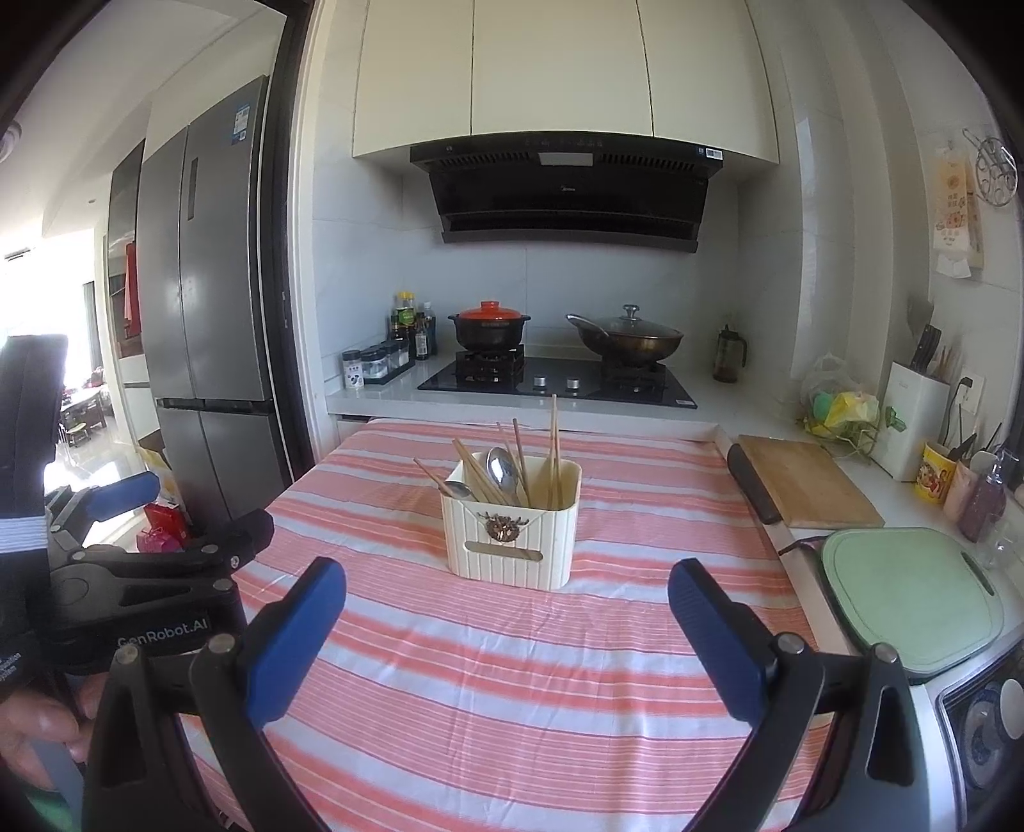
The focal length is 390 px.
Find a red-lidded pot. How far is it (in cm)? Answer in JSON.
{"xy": [492, 328], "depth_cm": 110.0}
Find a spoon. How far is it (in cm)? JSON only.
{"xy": [499, 466], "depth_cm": 53.3}
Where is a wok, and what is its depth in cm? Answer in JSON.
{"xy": [627, 339], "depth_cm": 97.0}
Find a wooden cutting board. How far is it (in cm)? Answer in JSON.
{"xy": [812, 492], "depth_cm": 50.8}
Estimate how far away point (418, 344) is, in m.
1.379
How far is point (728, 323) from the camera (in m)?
1.192
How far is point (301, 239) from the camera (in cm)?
79.7
